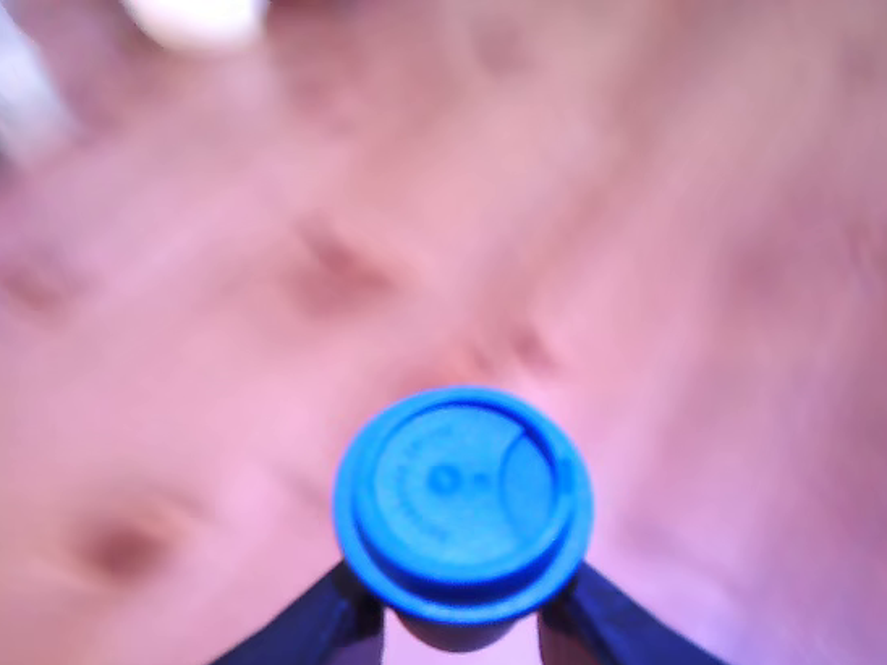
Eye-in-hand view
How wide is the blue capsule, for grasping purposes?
3.5 centimetres.
